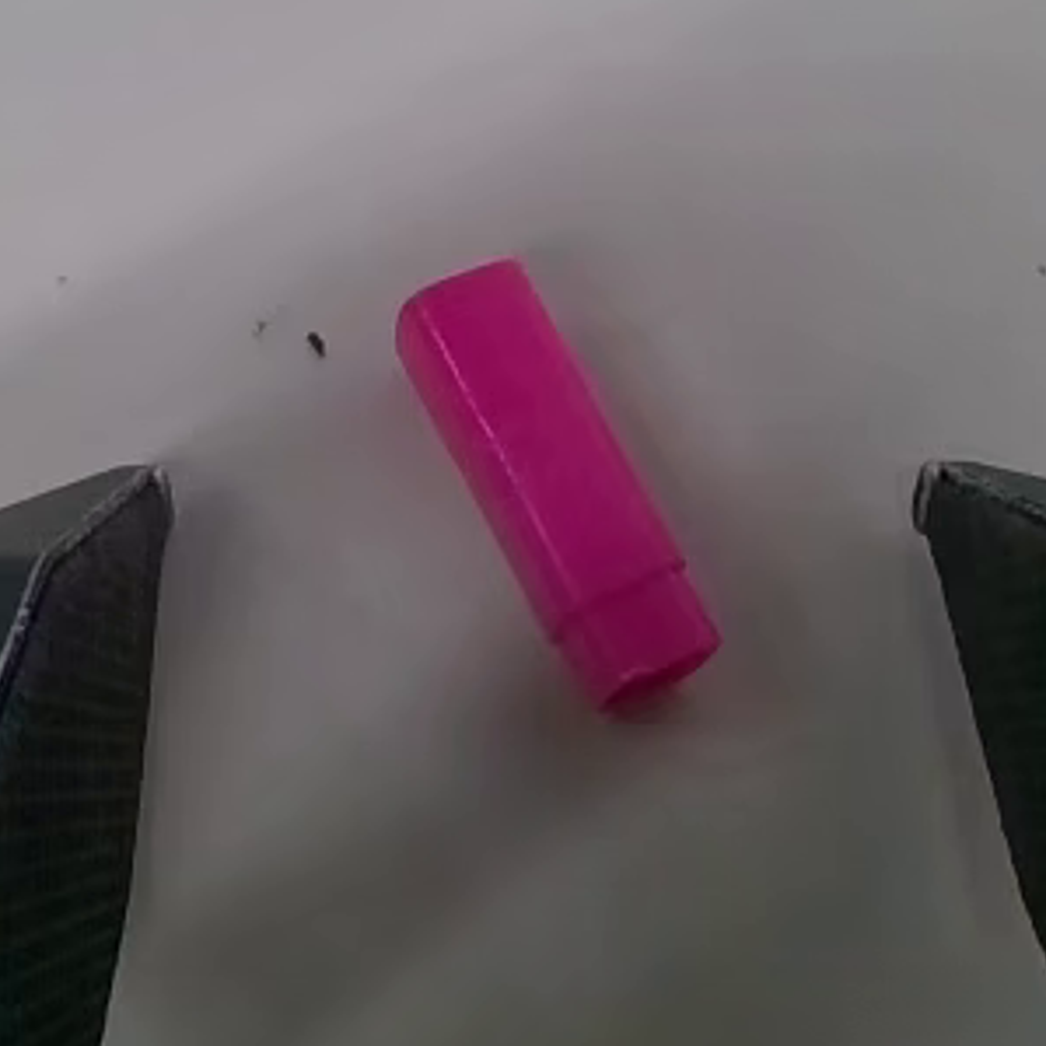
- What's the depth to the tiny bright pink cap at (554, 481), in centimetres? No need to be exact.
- 9 centimetres
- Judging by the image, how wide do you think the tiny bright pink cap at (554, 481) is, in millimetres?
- 11 millimetres
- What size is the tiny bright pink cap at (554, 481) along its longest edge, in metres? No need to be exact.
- 0.03 metres
